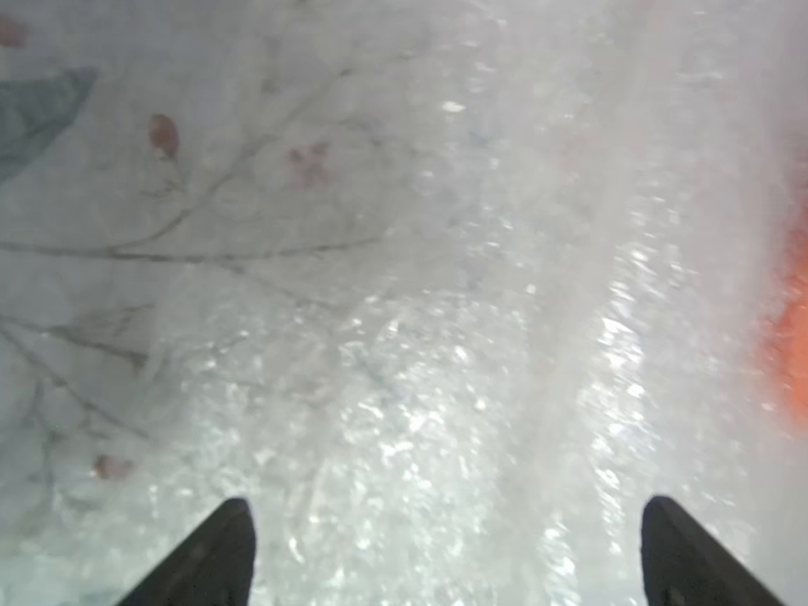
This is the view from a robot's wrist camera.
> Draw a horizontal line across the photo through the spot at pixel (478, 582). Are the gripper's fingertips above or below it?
Above
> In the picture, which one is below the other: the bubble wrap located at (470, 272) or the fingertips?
The fingertips
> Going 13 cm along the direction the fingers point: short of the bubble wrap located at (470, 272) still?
No
